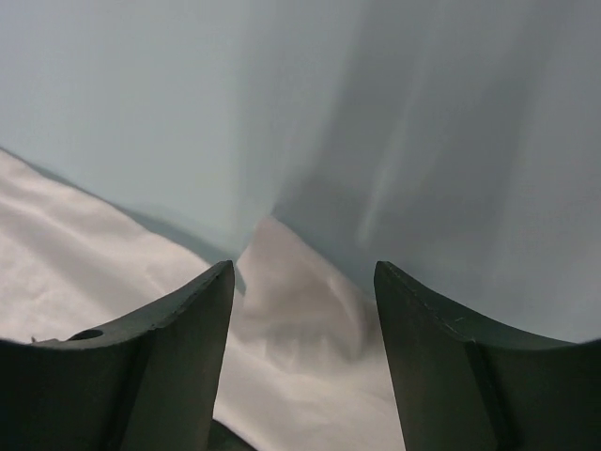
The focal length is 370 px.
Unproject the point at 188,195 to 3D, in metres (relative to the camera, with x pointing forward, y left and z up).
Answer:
(0.224, 0.062, 0.029)

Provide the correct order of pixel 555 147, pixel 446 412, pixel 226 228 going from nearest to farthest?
pixel 446 412 → pixel 555 147 → pixel 226 228

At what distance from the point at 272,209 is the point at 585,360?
0.168 meters

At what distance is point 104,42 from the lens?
0.743 ft

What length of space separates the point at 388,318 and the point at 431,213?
0.062 meters

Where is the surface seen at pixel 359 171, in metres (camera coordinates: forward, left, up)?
(0.180, -0.034, 0.035)

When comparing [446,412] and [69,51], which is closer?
[446,412]

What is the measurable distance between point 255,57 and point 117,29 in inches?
3.84

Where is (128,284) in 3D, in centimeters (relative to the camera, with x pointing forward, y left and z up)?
(25.1, 10.8, -2.7)

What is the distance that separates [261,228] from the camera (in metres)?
0.201

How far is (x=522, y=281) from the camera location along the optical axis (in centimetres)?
16.0

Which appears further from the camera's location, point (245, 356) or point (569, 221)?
point (245, 356)

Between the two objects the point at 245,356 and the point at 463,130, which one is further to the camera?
the point at 245,356

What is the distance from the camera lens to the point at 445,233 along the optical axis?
170 mm

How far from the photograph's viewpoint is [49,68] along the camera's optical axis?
0.249 meters

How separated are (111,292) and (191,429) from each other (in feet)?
0.594

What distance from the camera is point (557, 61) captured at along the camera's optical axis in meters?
0.139

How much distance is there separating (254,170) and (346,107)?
60 mm

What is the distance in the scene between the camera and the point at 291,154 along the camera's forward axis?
0.192m

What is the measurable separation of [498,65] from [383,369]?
0.149m

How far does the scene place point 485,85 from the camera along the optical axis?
150 millimetres

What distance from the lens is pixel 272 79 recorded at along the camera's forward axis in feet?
0.615

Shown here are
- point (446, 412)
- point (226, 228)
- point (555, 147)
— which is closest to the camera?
point (446, 412)
